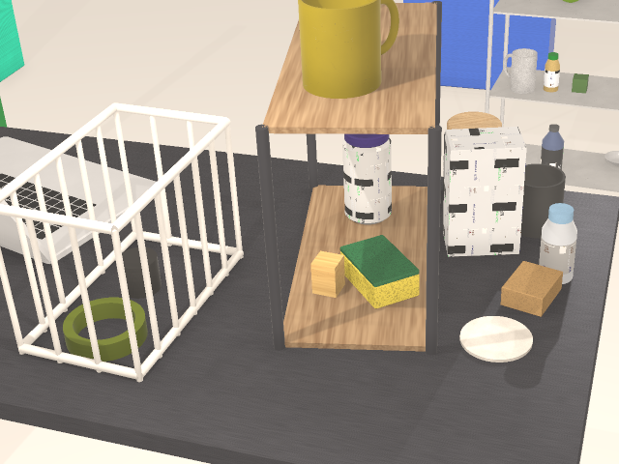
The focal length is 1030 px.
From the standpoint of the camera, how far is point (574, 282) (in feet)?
4.31

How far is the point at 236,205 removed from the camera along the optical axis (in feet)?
4.45

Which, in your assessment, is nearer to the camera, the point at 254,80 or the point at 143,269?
the point at 143,269

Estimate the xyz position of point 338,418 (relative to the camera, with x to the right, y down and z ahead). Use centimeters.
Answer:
(3.2, 20.2, 111.6)

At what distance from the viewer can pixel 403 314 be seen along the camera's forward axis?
125.9 cm

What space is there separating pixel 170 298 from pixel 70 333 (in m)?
0.13

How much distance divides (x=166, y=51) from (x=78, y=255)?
3.19m

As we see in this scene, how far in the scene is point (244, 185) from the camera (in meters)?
1.58

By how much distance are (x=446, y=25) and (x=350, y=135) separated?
2.38 m

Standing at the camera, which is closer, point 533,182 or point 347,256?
point 347,256

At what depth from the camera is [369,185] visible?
1.41 meters

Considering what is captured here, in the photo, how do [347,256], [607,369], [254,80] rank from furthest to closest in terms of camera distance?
[254,80] → [607,369] → [347,256]

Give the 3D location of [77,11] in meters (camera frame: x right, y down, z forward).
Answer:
(-1.059, -1.010, 4.694)

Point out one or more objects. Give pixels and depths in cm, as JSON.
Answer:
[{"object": "box", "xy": [531, 288], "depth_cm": 125.9}]

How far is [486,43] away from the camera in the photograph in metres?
3.63

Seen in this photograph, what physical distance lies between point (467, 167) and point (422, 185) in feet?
0.81

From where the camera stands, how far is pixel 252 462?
3.552 ft

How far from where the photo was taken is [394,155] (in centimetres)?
332.1
